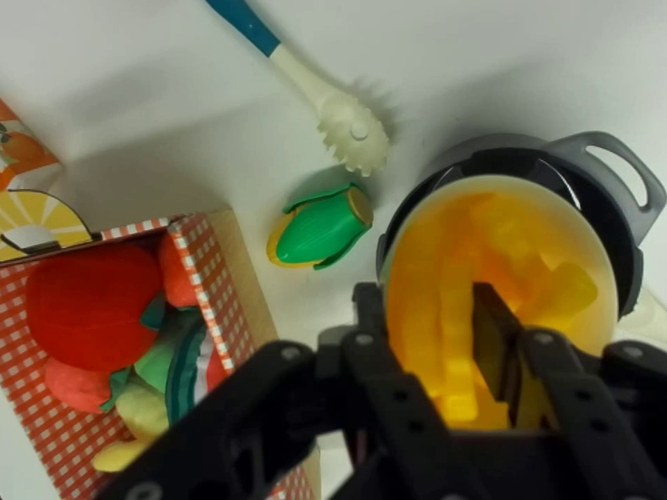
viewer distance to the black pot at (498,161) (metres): 0.231
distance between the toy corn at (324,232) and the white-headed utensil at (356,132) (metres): 0.065
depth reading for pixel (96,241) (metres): 0.281
